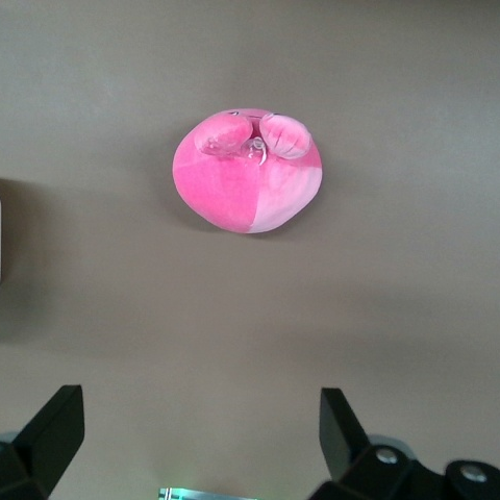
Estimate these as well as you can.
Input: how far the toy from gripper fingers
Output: 30.7 centimetres.
